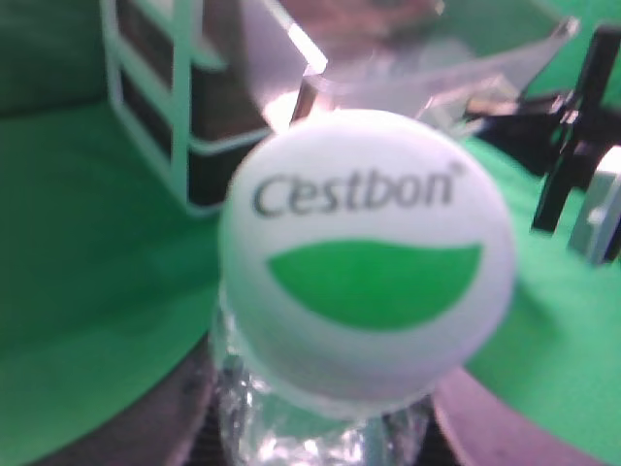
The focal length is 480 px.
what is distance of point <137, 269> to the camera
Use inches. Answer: The distance from the camera to point <137, 269> is 19.2 in.
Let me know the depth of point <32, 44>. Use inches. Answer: Point <32, 44> is at a depth of 22.3 in.
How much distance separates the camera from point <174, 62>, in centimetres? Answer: The distance between the lens and point <174, 62> is 44.4 cm.
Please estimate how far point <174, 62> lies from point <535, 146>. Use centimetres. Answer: The direct distance between point <174, 62> and point <535, 146> works out to 32.2 cm.
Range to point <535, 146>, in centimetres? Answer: Looking through the camera, point <535, 146> is about 38.0 cm away.
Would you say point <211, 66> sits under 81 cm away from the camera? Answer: yes
